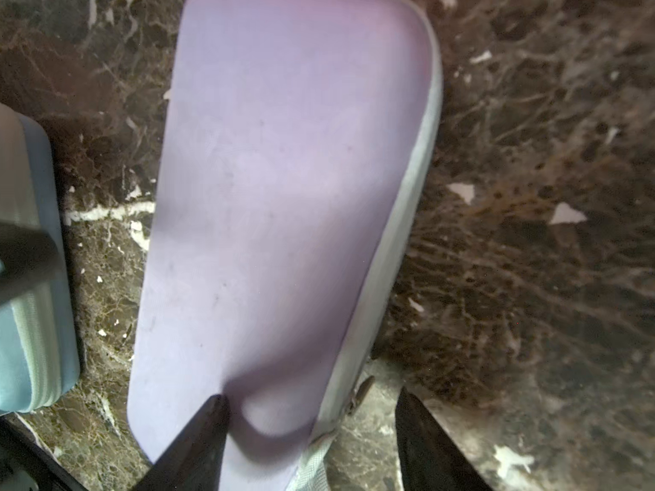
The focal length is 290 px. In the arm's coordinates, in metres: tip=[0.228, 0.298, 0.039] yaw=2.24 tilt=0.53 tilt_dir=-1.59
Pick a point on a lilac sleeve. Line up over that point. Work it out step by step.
Lilac sleeve: at (282, 191)
Spot straight below the gripper: (312, 406)
Error right in the image ≈ -0.006 m
Error up in the image ≈ 0.066 m
Image right, in the arm's axes = (cos(yaw), sin(yaw)) = (cos(2.24), sin(2.24)) = (-0.620, 0.784)
Image up, in the arm's axes = (-sin(yaw), cos(yaw)) = (-0.784, -0.620)
Move = error right × image right + error up × image up = -0.006 × (-0.620, 0.784) + 0.066 × (-0.784, -0.620) = (-0.048, -0.046) m
New position = tip + move = (0.228, 0.298) + (-0.048, -0.046) = (0.180, 0.252) m
Distance to move = √((-0.048)² + (-0.046)²) = 0.066 m
Lined up to begin with (within 0.02 m)? 0.066 ≥ 0.02, so no
